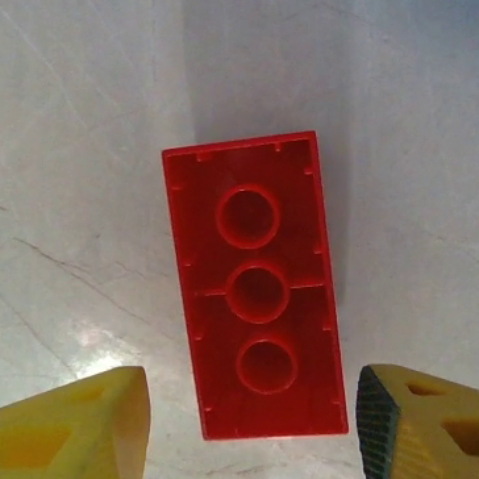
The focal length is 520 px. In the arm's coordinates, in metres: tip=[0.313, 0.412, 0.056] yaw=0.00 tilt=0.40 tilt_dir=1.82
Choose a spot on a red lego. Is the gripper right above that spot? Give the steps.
Red lego: at (259, 283)
Spot straight below the gripper: (261, 357)
Error right in the picture ≈ 0.000 m
Error up in the picture ≈ 0.016 m
Picture right, in the arm's axes = (cos(yaw), sin(yaw)) = (cos(0.00), sin(0.00)) = (1.000, 0.000)
Picture up, in the arm's axes = (-sin(yaw), cos(yaw)) = (0.000, 1.000)
Move = error right × picture right + error up × picture up = 0.000 × (1.000, 0.000) + 0.016 × (0.000, 1.000) = (0.000, 0.016) m
Goal = tip + move = (0.313, 0.412) + (0.000, 0.016) = (0.313, 0.428) m
Distance to move = √(0.000² + 0.016²) = 0.016 m
Lined up (within 0.02 m)? 0.016 < 0.02, so yes
